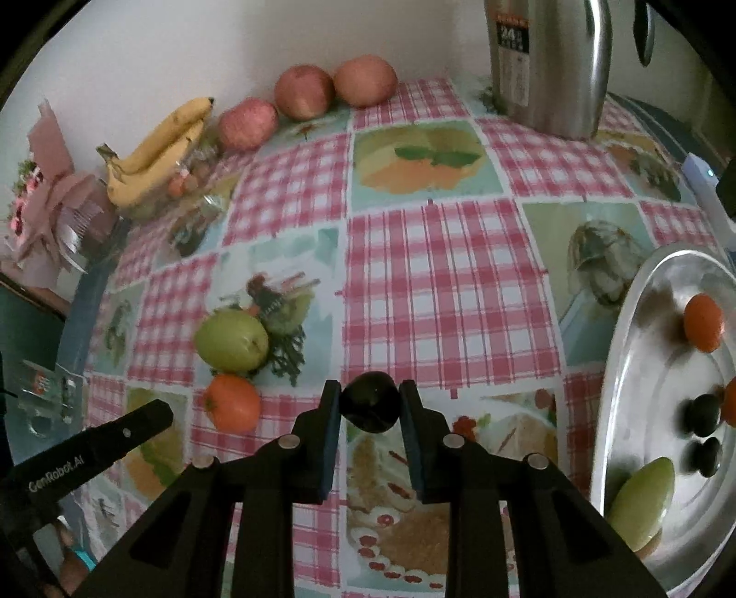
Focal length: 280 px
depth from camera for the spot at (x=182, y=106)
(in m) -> About 0.233 meters.
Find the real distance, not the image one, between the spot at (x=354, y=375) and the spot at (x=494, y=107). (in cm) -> About 30.1 centimeters.
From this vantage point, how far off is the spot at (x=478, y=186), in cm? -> About 17.9 centimeters.
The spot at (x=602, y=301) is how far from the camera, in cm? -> About 12.7 centimeters.
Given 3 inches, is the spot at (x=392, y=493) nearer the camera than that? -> No.
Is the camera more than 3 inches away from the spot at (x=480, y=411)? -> Yes.
